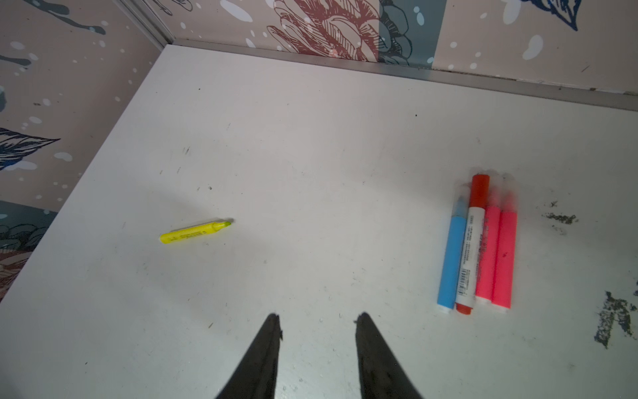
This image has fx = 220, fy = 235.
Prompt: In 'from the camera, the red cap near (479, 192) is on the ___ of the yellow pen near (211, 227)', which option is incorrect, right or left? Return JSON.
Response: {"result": "left"}

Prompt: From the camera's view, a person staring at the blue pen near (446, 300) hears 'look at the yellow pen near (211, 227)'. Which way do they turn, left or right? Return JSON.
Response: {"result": "left"}

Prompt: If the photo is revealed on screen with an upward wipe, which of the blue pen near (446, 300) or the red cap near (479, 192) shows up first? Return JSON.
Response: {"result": "the blue pen"}

